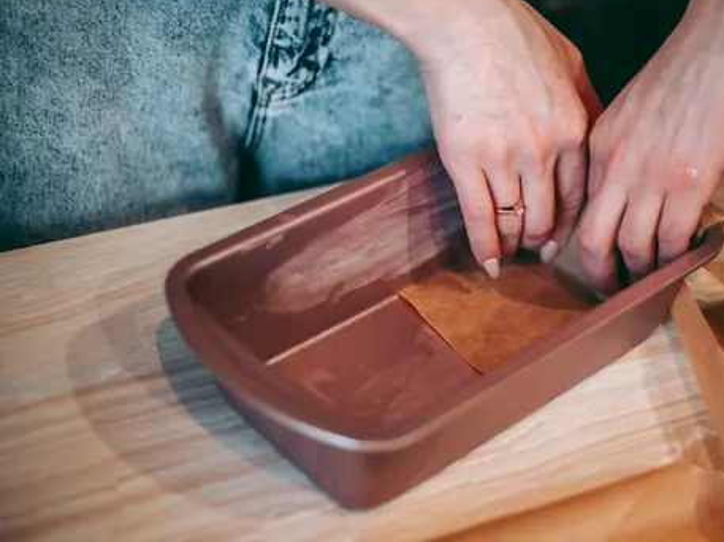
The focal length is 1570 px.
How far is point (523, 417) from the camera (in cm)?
81.1
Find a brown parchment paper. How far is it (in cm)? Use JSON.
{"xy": [504, 303], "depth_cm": 88.4}
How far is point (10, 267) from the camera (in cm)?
86.9
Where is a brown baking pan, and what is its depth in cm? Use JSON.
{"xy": [371, 344], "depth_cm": 85.6}
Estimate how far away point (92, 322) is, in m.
0.844
